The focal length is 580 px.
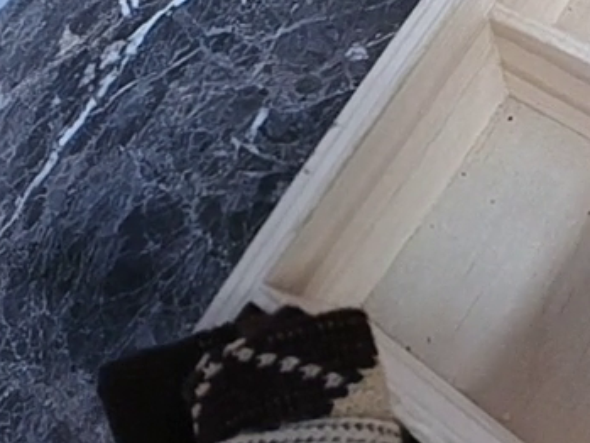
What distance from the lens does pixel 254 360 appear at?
0.084 metres

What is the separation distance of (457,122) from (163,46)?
126mm

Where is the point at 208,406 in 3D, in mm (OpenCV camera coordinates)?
(-13, 27, 83)

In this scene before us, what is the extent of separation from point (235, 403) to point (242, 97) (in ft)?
0.408

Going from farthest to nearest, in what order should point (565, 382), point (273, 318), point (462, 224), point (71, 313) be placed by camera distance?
point (71, 313), point (462, 224), point (565, 382), point (273, 318)

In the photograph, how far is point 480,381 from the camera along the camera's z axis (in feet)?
0.428

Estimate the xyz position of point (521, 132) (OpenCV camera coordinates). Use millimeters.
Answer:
(58, -23, 140)

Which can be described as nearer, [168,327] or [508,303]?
[508,303]

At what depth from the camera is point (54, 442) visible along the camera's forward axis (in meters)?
0.192

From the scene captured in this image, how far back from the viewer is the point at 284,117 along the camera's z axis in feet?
0.579

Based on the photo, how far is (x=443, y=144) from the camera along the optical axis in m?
0.131

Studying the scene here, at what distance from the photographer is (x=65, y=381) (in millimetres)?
195

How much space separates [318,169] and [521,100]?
0.067 meters

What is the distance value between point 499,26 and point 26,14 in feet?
0.807

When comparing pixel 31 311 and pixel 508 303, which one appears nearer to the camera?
pixel 508 303

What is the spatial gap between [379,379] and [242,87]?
126 mm

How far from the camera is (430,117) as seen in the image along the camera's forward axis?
11.8 centimetres

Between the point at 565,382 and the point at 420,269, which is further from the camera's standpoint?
the point at 420,269

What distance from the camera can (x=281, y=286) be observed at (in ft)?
0.365

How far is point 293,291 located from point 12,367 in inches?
6.11

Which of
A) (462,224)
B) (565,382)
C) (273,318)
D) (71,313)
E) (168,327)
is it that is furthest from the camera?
(71,313)

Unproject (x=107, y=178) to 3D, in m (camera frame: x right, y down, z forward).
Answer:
(-0.069, -0.016, 0.207)

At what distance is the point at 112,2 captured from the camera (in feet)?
0.761
